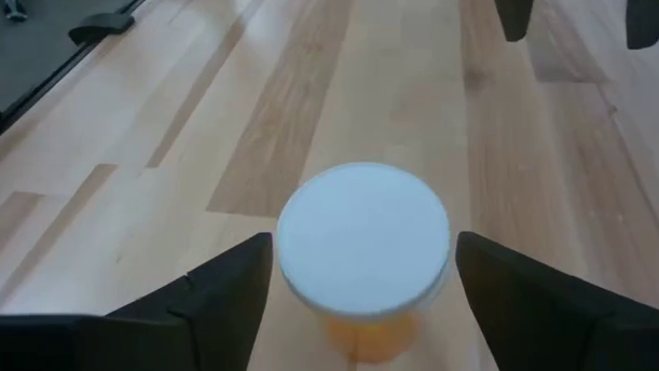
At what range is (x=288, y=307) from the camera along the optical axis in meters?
0.148

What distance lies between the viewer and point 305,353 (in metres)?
0.135

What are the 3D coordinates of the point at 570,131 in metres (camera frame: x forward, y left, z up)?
(0.188, -0.131, 0.030)

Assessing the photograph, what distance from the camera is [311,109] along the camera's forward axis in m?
0.226

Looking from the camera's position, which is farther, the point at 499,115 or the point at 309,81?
the point at 309,81

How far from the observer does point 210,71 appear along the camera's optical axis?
269mm

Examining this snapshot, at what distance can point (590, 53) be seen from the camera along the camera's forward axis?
22.7cm

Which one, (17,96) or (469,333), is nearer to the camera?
(469,333)

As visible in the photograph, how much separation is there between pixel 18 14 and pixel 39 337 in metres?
2.623

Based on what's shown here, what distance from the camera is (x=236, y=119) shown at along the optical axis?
0.229 meters

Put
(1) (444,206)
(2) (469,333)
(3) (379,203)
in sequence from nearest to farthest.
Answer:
(3) (379,203) < (2) (469,333) < (1) (444,206)

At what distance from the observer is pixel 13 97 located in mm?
277

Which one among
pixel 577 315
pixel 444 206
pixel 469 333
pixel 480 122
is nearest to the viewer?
pixel 577 315

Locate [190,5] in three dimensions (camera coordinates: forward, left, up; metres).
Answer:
(0.348, 0.139, 0.179)

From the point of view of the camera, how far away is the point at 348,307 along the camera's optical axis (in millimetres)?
79

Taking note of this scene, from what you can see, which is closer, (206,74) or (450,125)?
(450,125)

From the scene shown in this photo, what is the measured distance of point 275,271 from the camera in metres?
0.158

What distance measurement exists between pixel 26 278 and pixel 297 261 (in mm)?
167

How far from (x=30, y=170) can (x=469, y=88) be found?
283 mm

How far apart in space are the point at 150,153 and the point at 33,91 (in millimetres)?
152

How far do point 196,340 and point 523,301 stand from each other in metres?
0.066

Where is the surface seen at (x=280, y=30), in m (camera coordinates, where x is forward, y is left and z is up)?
(0.296, 0.041, 0.131)

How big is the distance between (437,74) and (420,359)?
17.6 cm
